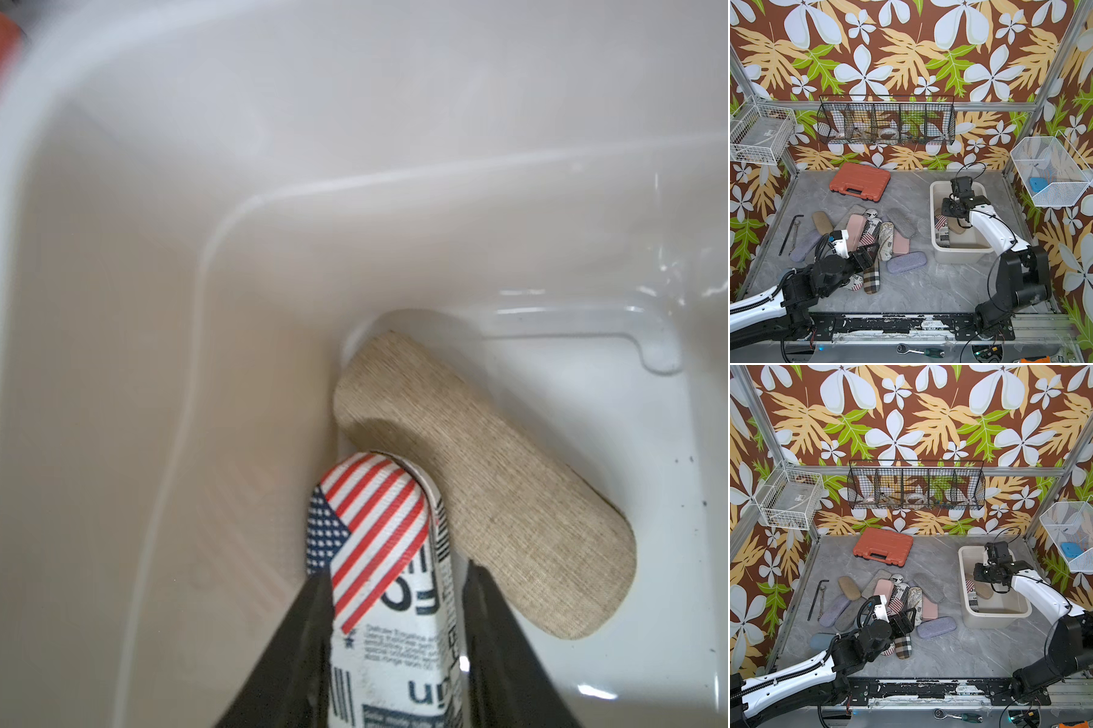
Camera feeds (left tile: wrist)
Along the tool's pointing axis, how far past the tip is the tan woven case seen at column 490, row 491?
roughly 0.078 m
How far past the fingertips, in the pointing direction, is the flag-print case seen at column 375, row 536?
roughly 0.062 m
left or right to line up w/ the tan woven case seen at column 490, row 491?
right
